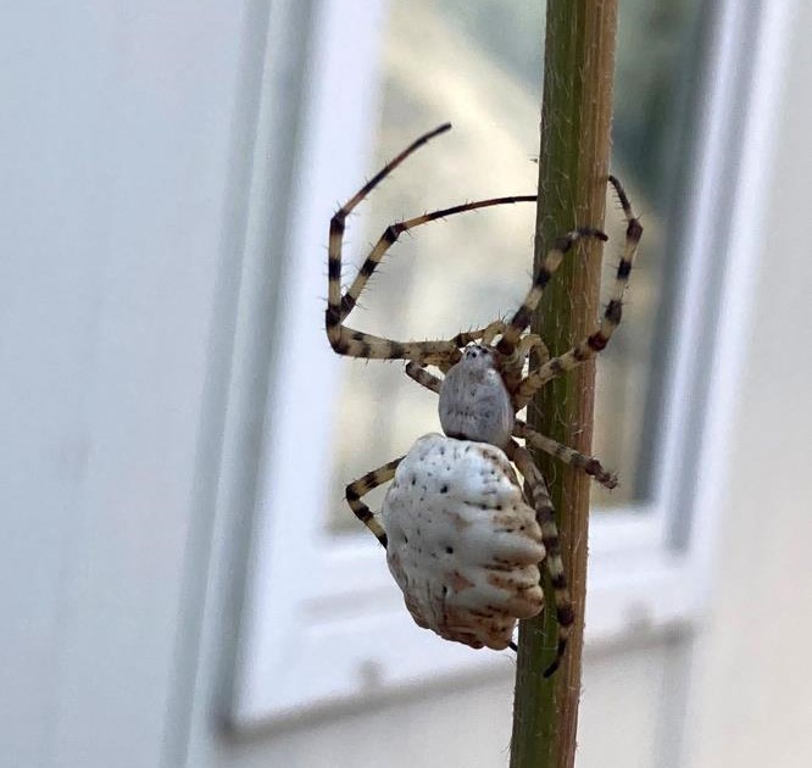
- What's the camera depth reading for point x=496, y=349? Roughly is fine. Spell it out.
- one hundred eighteen millimetres
- depth from camera for the spider
Roughly is fine. Spell it out.
- one hundred eight millimetres
- Checking: how far is point x=77, y=452 from my camera right now? Roughly is fine. Spell it out.
- one hundred fifty-nine millimetres
- Point x=101, y=110 is how far from the camera? Roughly is fine. Spell it out.
- one hundred fifty-four millimetres
